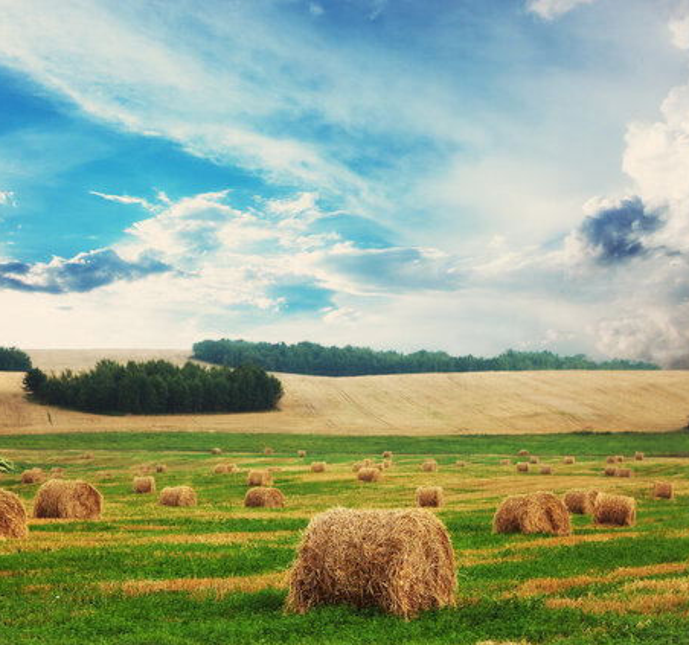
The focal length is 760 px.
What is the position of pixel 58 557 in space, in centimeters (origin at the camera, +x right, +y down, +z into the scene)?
(-636, 523, 1645)

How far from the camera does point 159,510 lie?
28896 mm

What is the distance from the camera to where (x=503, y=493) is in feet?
121

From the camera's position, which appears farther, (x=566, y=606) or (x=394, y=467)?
(x=394, y=467)

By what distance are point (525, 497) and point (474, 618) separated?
11.4m

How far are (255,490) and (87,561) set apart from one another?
48.1ft

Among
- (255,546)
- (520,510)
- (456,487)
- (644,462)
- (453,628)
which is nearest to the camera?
(453,628)

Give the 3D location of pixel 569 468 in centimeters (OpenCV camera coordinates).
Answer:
(1606, 1052, 5479)

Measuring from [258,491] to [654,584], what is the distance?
734 inches

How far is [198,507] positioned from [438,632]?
21091mm

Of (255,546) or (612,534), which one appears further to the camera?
(612,534)

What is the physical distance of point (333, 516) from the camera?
1247cm

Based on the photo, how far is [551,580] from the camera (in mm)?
14685

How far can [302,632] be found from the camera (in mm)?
10682

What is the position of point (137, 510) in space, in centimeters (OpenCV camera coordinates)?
(-803, 730, 2890)

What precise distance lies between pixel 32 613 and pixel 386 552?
555 centimetres

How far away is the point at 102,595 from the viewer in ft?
42.1

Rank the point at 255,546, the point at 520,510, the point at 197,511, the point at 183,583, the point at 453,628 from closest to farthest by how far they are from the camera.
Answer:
the point at 453,628
the point at 183,583
the point at 255,546
the point at 520,510
the point at 197,511

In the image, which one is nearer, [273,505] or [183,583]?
[183,583]

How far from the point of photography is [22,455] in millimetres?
63101

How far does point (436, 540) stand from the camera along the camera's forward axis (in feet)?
41.1

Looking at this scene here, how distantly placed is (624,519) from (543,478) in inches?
837

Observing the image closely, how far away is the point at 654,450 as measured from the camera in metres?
74.0
